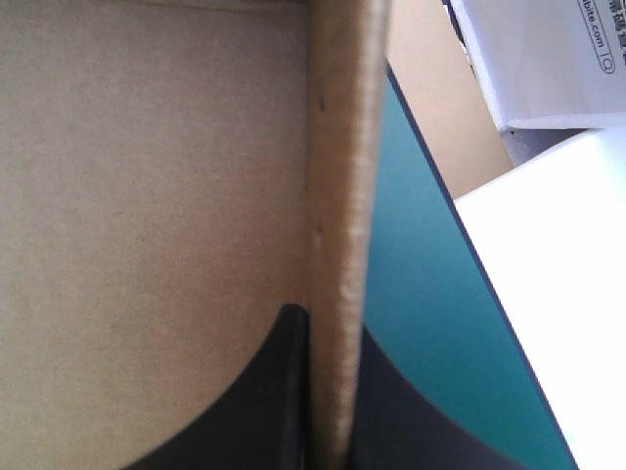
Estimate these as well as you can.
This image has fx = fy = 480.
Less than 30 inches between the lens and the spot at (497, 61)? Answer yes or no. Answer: yes
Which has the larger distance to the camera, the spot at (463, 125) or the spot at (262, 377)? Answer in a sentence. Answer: As for the spot at (463, 125) and the spot at (262, 377), the farther away is the spot at (463, 125).
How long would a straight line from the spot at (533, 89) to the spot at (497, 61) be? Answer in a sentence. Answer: A straight line from the spot at (533, 89) to the spot at (497, 61) would be 1.3 inches long.
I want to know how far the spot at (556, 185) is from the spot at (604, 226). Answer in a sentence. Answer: The distance separating the spot at (556, 185) and the spot at (604, 226) is roughly 1.6 inches.
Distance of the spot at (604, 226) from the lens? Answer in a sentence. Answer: From the look of it, the spot at (604, 226) is 11.4 inches from the camera.
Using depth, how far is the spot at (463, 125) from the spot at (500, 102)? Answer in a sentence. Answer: A straight line from the spot at (463, 125) to the spot at (500, 102) would be 1.2 inches long.
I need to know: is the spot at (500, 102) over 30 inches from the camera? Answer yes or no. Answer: no
